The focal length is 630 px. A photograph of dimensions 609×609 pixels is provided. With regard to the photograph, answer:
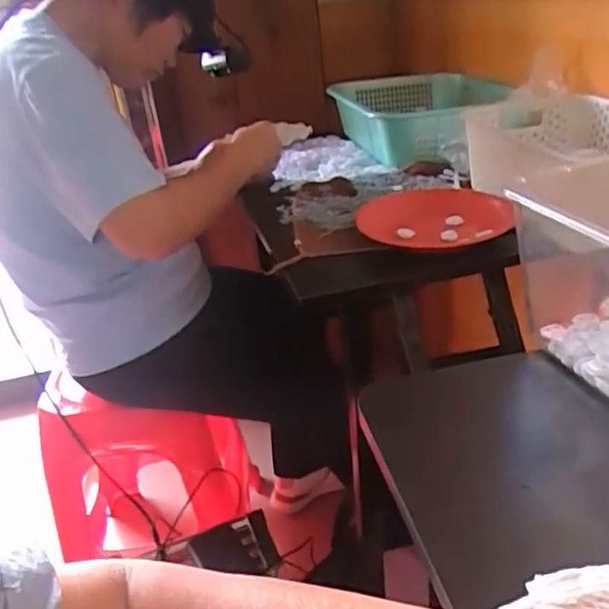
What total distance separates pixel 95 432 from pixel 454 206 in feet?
2.09

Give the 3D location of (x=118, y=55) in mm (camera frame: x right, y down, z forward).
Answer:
(-264, -353, 896)

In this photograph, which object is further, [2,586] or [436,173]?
[436,173]

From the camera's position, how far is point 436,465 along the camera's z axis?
55.4 cm

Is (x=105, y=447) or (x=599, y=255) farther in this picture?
(x=105, y=447)

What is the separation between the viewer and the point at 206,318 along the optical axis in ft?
3.08

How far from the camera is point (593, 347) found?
1.705 ft

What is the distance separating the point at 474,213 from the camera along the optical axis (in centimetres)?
81.3

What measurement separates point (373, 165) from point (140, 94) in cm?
47.4

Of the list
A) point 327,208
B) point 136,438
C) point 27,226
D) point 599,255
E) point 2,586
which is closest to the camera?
point 2,586

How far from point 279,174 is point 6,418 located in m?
1.20

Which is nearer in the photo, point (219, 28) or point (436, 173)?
point (219, 28)

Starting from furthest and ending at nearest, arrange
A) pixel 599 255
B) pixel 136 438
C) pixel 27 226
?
pixel 136 438, pixel 27 226, pixel 599 255

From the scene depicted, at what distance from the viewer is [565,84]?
3.146 feet

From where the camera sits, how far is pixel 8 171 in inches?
30.90

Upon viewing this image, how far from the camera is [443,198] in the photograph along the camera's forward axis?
85.2 centimetres

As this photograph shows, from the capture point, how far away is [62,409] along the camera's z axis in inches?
39.78

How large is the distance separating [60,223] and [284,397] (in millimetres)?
383

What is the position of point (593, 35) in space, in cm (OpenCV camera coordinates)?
(39.0, -36.4, 85.6)

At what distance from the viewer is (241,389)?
92.4 cm

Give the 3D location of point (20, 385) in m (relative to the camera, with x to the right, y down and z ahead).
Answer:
(-0.813, 0.233, 1.815)

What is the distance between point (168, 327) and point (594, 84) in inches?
29.05

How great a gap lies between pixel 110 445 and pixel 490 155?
2.381ft
